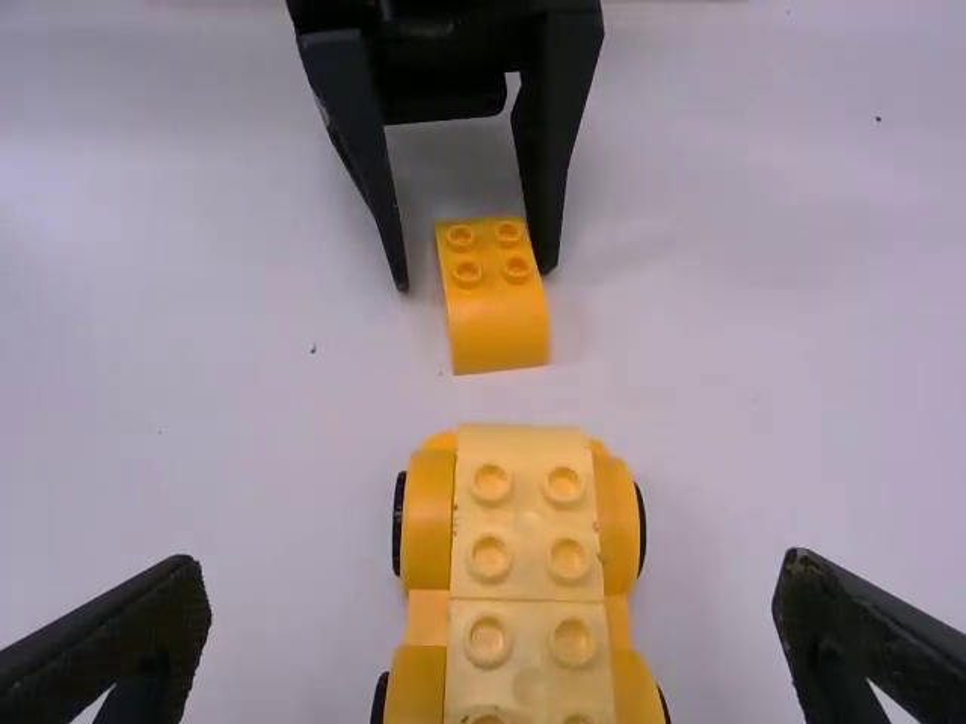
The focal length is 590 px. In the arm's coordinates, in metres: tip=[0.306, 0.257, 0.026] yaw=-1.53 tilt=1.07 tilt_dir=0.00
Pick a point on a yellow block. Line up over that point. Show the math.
Yellow block: pixel (498, 317)
Spot straight below the gripper: (482, 622)
Offset right in the picture ≈ 0.006 m
Offset up in the picture ≈ 0.095 m
Picture right, in the arm's axes = (cos(yaw), sin(yaw)) = (cos(-1.53), sin(-1.53)) = (0.041, -0.999)
Picture up, in the arm's axes = (-sin(yaw), cos(yaw)) = (0.999, 0.041)
Move = offset right × picture right + offset up × picture up = 0.006 × (0.041, -0.999) + 0.095 × (0.999, 0.041) = (0.095, -0.002) m
Goal = tip + move = (0.306, 0.257) + (0.095, -0.002) = (0.401, 0.255) m
Length of the move = √(0.095² + (-0.002)²) = 0.095 m
Lined up already (within 0.02 m)? 0.095 ≥ 0.02, so no
